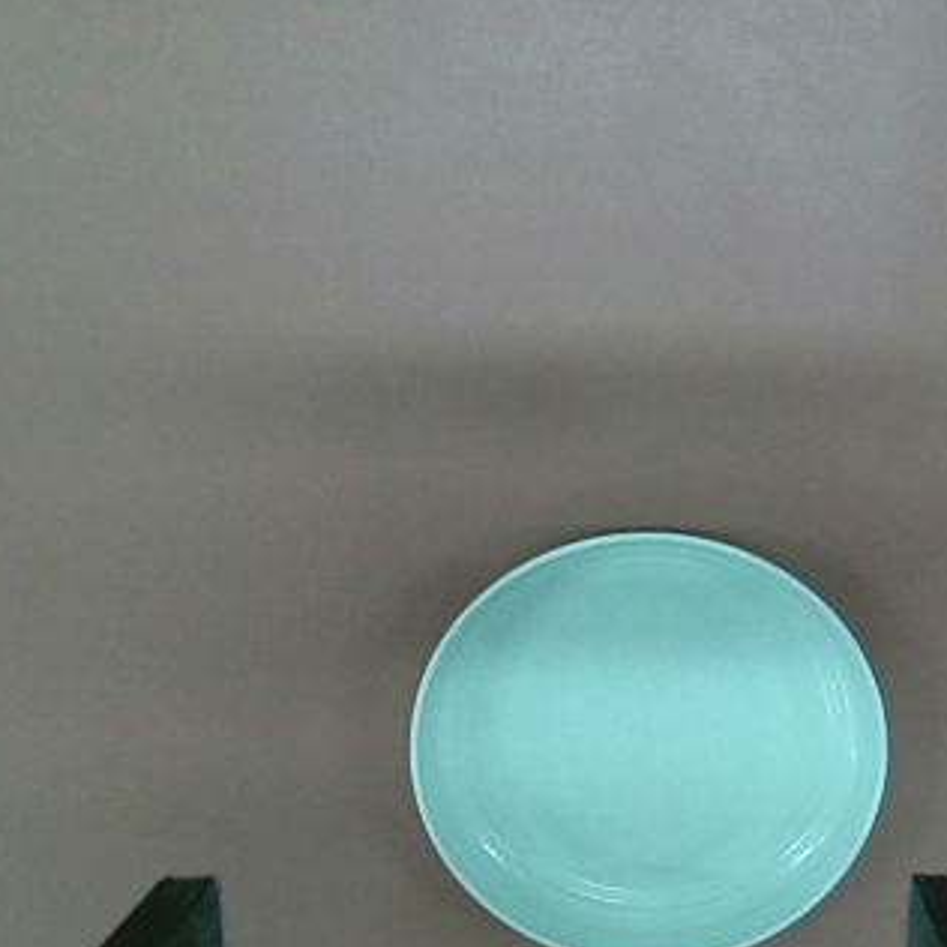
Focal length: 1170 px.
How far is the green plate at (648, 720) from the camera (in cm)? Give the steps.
Real span ≈ 19.4 cm
Edge pixels: (488, 590), (808, 910)
Span in the image = √((808 − 488)² + (910 − 590)²) = 453 px
Distance = focal length × real span / span in the image = 1170 × 19.4 / 453 = 50.1 cm
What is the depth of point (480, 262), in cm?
46.2
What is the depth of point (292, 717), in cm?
50.7
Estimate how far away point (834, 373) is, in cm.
47.1
